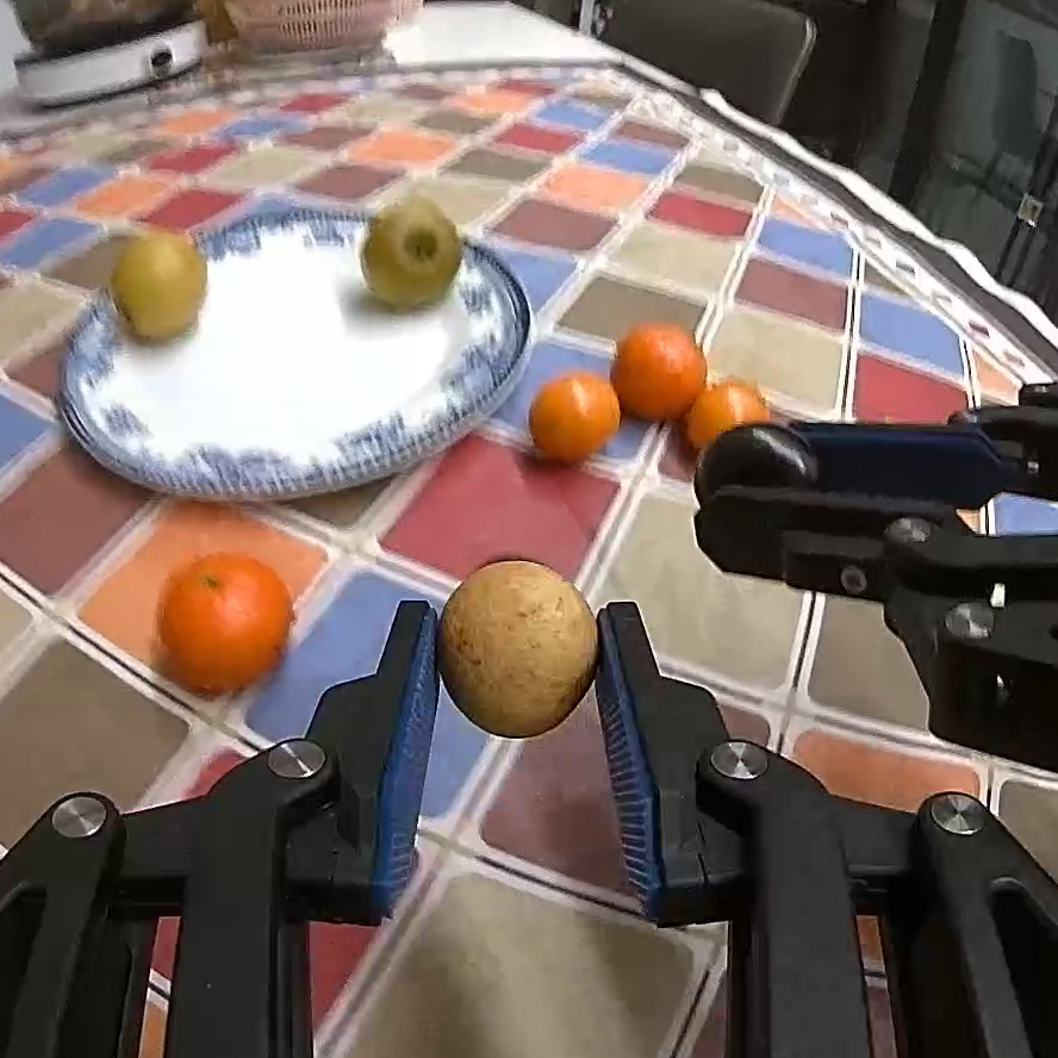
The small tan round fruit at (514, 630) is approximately 2.4 cm in width.
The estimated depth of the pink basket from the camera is 67.3 cm.
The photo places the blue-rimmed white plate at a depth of 29.6 cm.
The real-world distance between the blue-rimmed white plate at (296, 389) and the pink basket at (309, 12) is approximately 59.4 cm.
